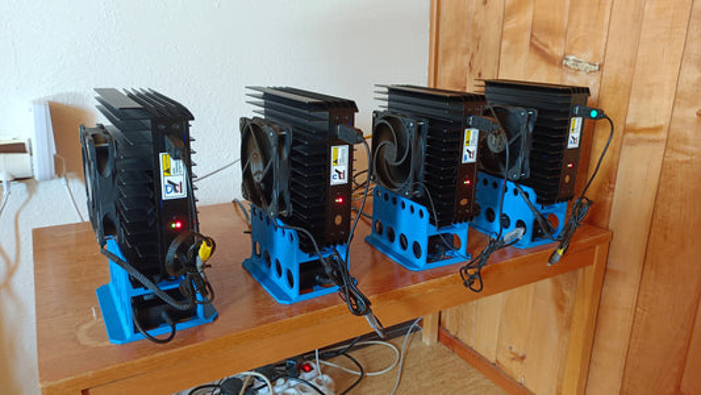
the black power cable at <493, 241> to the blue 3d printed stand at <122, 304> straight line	45.8 cm
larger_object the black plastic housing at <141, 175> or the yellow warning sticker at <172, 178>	The black plastic housing
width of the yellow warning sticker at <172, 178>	2.6 cm
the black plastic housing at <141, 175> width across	10.3 cm
